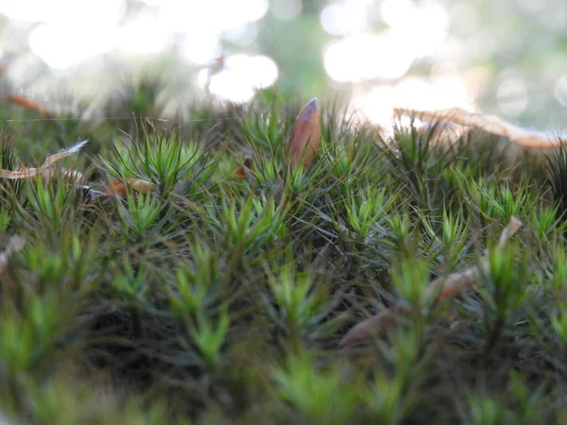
The dead leaf fragment located at <434, 288> appears at a camera distance of two hundred eleven millimetres.
The real-world length of the dead leaf fragment located at <434, 288> comes to approximately fifty millimetres.
